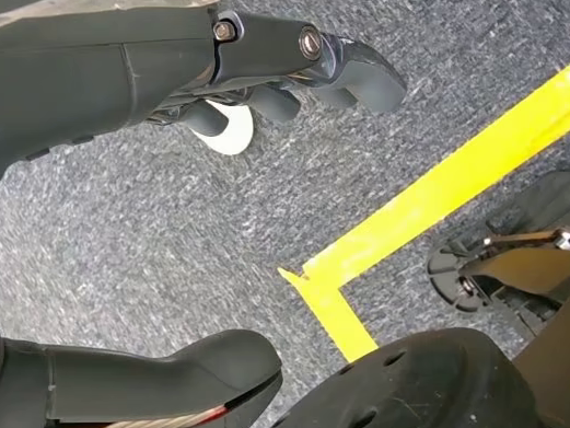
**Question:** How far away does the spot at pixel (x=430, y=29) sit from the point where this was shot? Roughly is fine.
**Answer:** 23 inches

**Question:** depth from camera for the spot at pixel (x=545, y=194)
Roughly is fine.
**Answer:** 22 inches

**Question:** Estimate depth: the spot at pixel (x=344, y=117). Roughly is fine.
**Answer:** 26 inches

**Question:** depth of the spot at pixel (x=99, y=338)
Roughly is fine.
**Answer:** 40 inches

